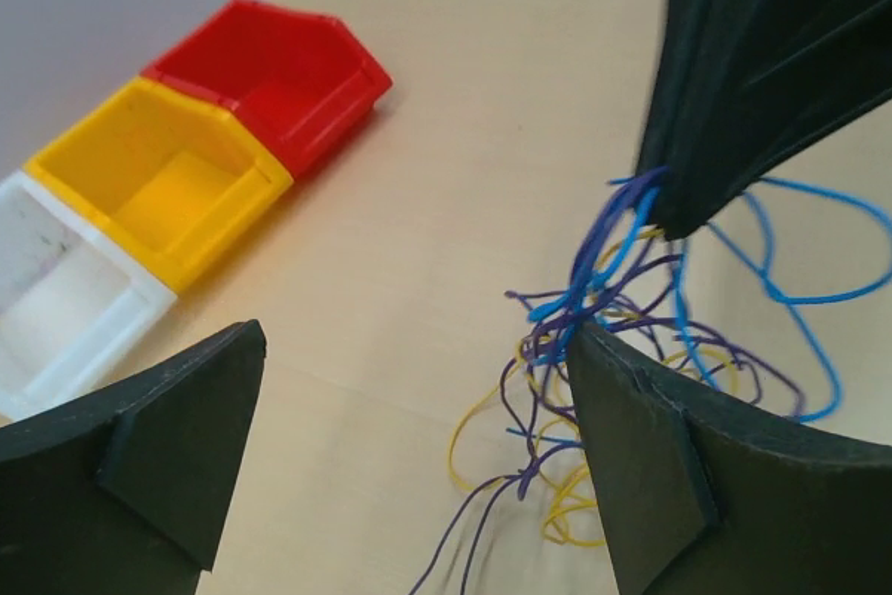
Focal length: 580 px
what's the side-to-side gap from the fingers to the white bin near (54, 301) left by 305 mm
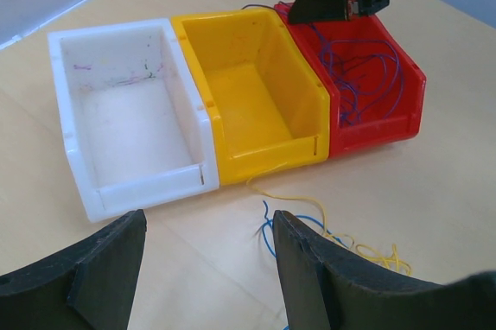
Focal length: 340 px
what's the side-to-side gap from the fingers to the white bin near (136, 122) left by 89 mm
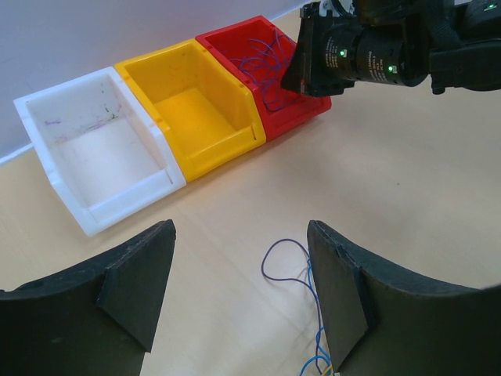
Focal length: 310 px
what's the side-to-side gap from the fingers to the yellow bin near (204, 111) left by 65 mm
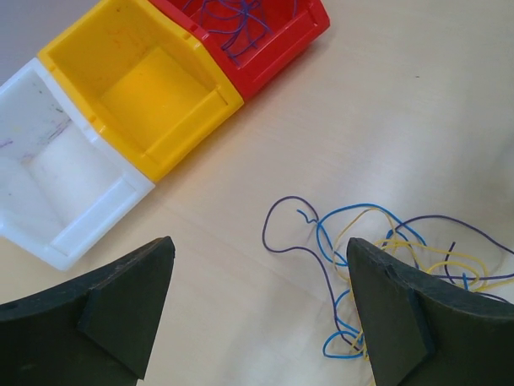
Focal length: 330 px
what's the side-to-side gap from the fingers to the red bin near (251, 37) left by 17 mm
